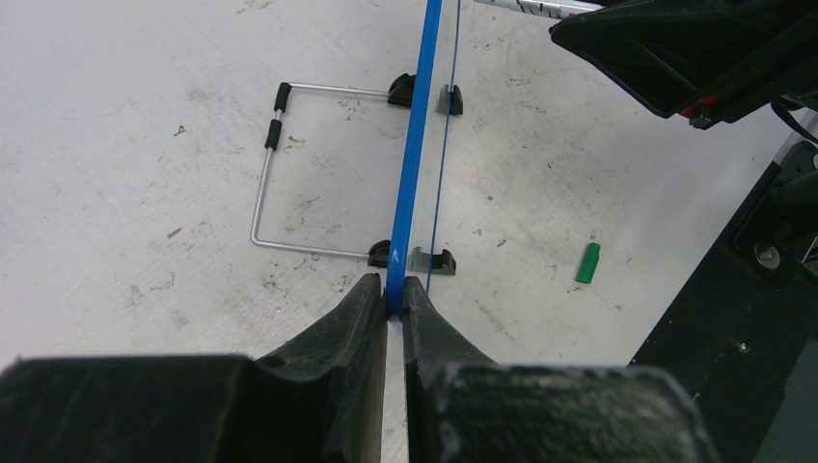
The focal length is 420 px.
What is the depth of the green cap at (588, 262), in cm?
41.0
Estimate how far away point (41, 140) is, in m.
0.333
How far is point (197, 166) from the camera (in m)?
0.351
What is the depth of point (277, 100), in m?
0.379
